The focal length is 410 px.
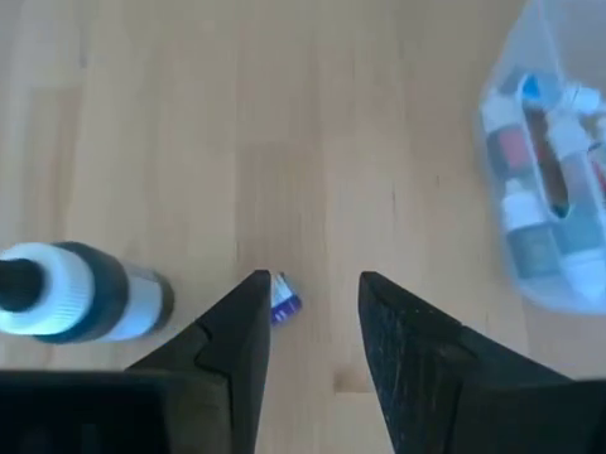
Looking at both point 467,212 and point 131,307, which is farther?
point 467,212

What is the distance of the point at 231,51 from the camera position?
23.9 centimetres

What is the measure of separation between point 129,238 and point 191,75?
0.102m

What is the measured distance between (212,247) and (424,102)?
0.462 feet

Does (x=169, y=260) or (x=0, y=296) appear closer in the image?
(x=0, y=296)

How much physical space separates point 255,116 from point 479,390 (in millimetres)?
197

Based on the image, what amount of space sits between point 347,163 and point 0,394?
0.202 meters

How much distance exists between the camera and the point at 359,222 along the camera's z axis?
0.703 ft

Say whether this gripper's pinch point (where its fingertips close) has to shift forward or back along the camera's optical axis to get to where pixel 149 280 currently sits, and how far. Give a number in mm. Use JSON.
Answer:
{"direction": "forward", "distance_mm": 61}

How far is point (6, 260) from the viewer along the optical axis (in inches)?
4.04

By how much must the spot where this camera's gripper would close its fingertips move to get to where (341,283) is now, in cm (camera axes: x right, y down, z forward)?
(1.6, 0.9, 9.7)

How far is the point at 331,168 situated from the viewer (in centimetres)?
22.1

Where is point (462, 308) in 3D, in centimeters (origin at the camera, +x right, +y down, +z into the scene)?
(7.8, 4.0, 20.4)

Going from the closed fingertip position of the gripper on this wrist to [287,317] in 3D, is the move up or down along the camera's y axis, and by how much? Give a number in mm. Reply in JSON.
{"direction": "down", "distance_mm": 26}

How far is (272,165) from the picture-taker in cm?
22.2

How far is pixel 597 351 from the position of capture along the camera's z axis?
0.656 feet

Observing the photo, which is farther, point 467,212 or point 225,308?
point 467,212

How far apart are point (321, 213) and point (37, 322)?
0.456 ft

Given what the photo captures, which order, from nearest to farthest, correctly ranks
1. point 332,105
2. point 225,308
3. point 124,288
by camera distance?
point 225,308 < point 124,288 < point 332,105

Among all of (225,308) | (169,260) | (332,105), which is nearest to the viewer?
(225,308)

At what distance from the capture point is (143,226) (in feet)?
0.696

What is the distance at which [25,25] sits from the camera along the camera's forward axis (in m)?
0.242

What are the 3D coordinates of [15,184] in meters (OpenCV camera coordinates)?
(-0.161, -0.024, 0.216)

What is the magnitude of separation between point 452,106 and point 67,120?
219 mm

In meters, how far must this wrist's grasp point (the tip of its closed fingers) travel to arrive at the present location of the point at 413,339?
0.039

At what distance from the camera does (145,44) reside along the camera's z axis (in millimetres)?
240

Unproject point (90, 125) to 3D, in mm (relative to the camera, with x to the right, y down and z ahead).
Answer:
(-122, -58, 226)
